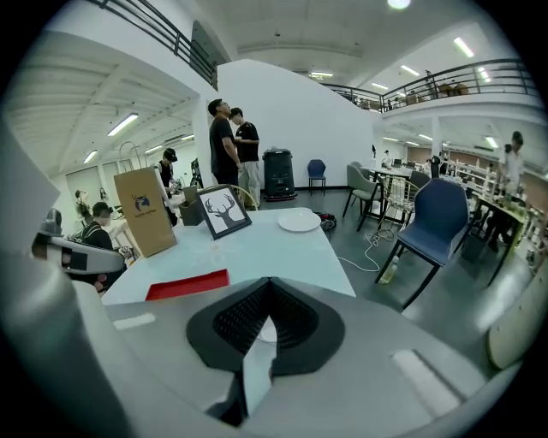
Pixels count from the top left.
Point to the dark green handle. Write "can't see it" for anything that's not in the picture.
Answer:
can't see it
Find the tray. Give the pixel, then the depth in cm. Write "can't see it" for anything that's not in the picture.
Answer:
(188, 285), 24 cm
